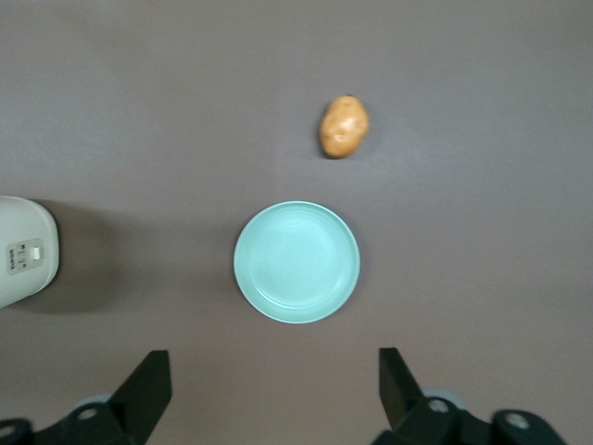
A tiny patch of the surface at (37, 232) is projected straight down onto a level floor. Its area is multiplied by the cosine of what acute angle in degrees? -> 88
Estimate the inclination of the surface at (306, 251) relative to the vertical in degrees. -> 90
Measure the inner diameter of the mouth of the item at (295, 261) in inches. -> 7.3
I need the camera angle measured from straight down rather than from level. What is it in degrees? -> 6
